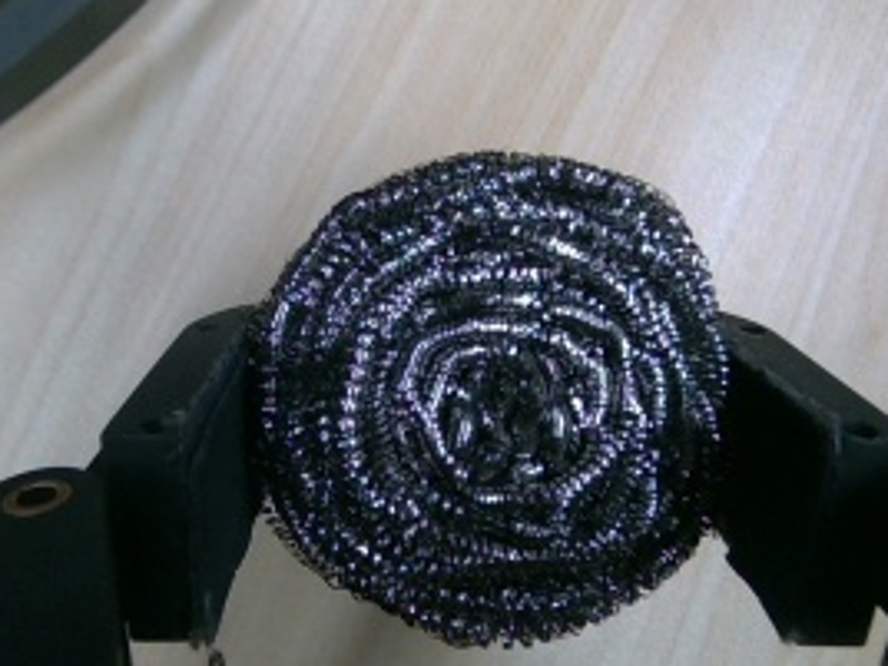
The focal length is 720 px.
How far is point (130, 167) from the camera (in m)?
0.149
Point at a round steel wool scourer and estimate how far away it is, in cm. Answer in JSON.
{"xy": [488, 349], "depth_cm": 8.1}
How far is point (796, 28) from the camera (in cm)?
16.0
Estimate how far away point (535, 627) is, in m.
0.084
